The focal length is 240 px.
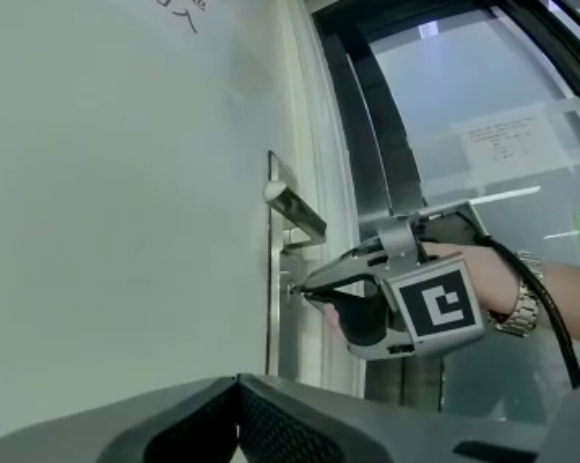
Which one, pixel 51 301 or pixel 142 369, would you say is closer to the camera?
pixel 51 301

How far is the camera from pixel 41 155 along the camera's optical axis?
9.8 centimetres

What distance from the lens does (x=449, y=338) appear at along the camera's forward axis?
162mm

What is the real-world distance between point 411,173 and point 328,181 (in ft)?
1.48

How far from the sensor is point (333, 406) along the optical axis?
0.243ft

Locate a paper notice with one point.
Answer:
[517,145]

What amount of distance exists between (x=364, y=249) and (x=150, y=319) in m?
0.21

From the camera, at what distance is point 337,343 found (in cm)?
35.3

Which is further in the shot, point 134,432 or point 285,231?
point 285,231

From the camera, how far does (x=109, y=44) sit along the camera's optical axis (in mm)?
150

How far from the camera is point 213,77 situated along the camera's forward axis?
27.6 centimetres

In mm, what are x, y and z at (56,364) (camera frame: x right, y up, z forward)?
(-126, -73, 83)

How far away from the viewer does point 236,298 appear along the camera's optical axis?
0.24 m

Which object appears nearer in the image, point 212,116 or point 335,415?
point 335,415

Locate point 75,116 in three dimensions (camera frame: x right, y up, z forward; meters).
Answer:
(-0.141, 0.086, 0.121)

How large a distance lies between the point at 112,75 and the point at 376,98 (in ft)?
3.15

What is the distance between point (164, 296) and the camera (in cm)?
16.4

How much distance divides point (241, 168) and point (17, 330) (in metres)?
0.27
